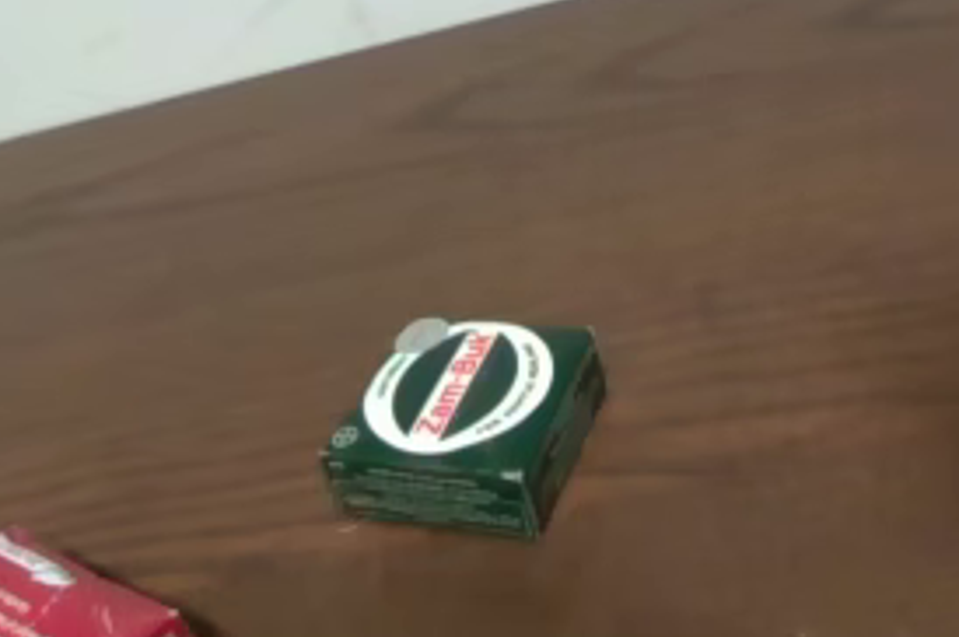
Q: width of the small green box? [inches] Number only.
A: 2.6
